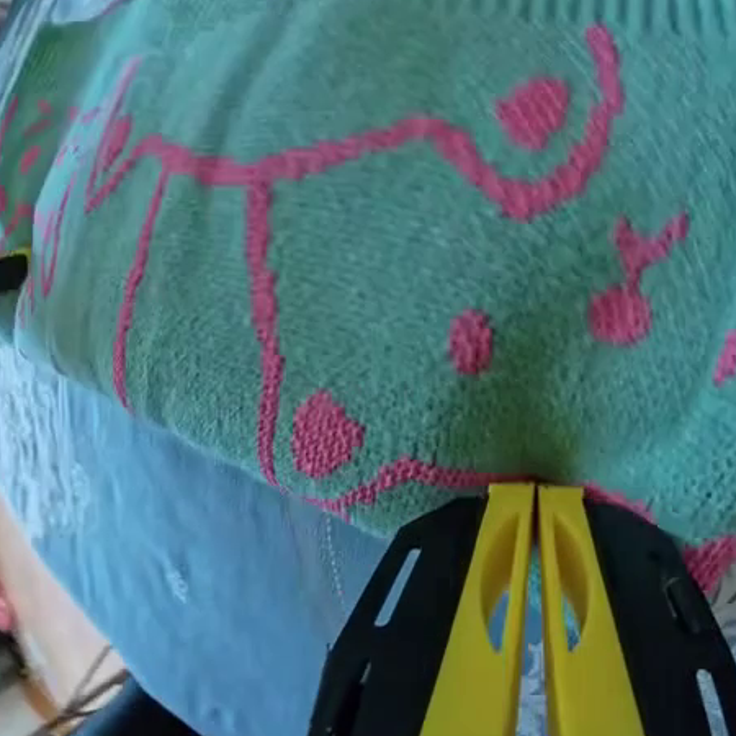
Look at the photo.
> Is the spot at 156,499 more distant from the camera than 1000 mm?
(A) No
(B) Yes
(A)
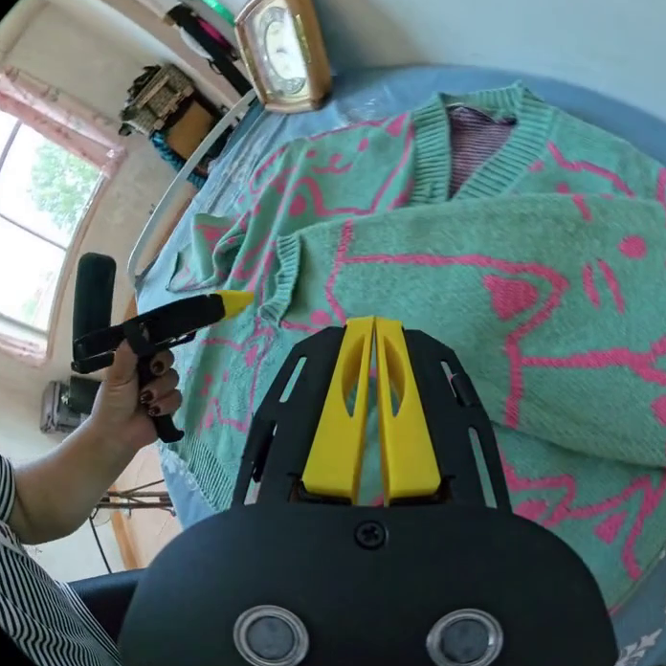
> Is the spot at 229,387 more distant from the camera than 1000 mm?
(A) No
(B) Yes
(A)
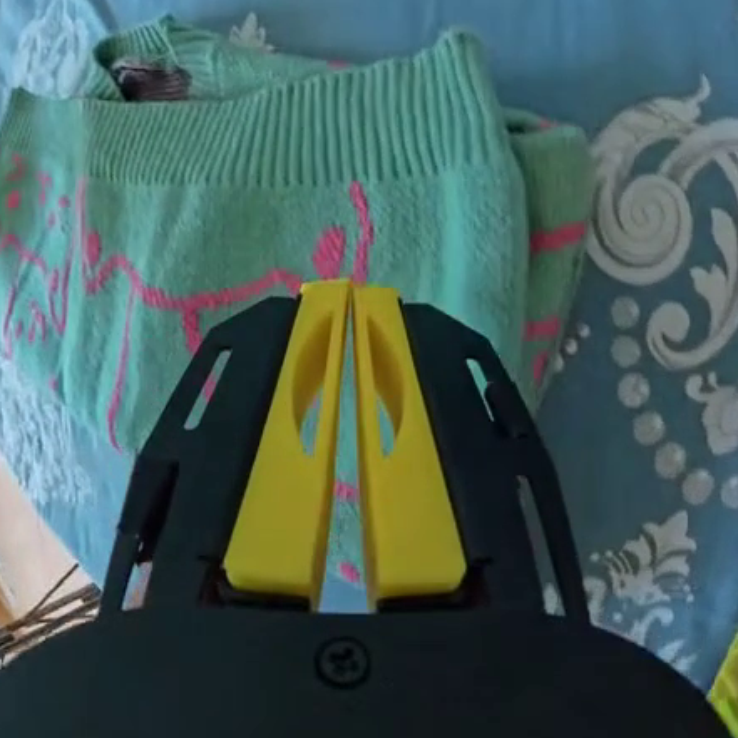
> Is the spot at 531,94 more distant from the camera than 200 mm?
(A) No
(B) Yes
(B)
